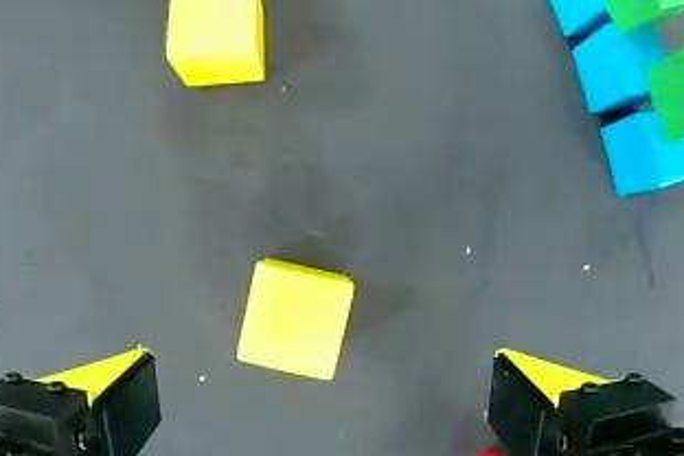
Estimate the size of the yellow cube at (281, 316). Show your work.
True span ~ 2.9 cm
Opposite edges: (246, 308), (344, 331)
Span in the image = sqrt((344 - 246)**2 + (331 - 308)**2) = 101 px
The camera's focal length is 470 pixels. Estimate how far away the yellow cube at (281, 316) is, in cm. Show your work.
Depth = focal length * true span / span in the image = 470 * 2.9 / 101 = 13.5 cm
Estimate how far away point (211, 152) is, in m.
0.165
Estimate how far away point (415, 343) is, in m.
0.161
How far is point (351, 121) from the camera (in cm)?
16.9
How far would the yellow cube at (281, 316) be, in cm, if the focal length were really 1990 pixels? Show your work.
Depth = focal length * true span / span in the image = 1990 * 2.9 / 101 = 57.1 cm
